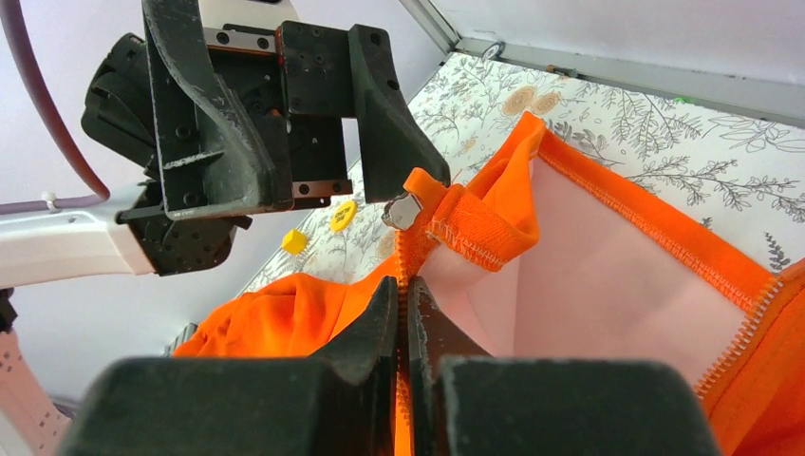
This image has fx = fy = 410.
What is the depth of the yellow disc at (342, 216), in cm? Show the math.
Physical size ~ 4.8 cm
Endpoints: (334, 230), (353, 200)
Size in the image = sqrt((353 - 334)**2 + (230 - 200)**2) = 36 px
Depth = focal length * physical size / size in the image = 410 * 4.8 / 36 = 54.7 cm
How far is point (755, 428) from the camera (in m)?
0.16
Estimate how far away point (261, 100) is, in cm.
22.2
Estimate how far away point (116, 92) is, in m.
0.24
